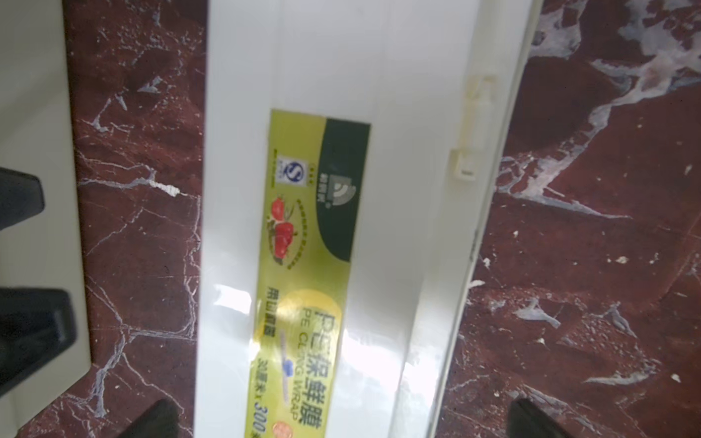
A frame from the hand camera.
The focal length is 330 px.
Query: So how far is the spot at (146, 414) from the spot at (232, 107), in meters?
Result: 0.082 m
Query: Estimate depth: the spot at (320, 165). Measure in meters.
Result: 0.102 m
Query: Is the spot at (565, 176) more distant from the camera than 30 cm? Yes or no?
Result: no
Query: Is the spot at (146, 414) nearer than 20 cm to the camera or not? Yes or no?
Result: yes
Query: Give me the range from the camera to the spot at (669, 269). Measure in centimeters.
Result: 18.5 cm
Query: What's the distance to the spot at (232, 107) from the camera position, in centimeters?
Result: 10.2 cm
